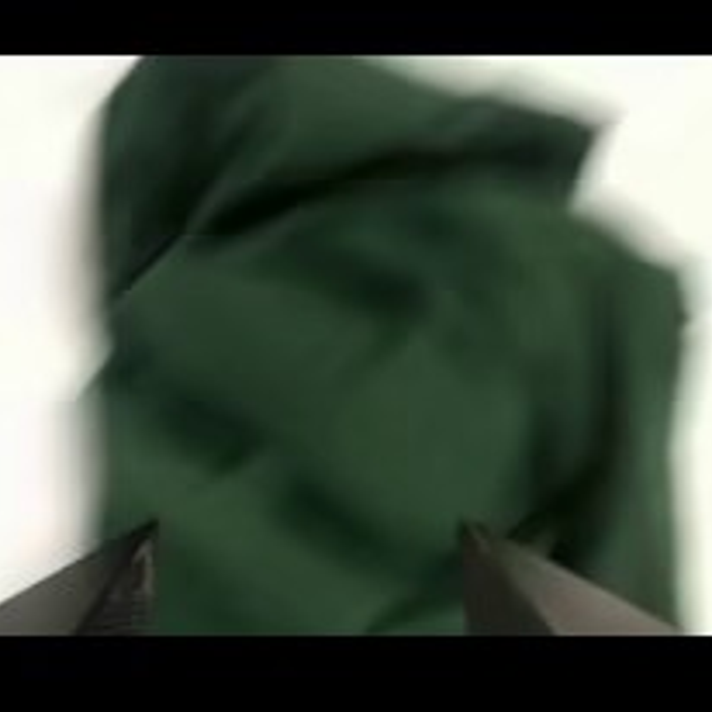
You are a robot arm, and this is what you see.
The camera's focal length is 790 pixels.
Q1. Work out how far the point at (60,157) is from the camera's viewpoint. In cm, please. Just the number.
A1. 30.4

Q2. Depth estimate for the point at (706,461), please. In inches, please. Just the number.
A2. 14.5

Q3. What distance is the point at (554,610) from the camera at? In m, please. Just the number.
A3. 0.145

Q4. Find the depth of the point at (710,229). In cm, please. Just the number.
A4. 37.8

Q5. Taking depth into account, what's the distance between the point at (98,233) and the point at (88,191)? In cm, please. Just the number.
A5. 1.7

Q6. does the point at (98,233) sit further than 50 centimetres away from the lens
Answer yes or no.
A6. No.

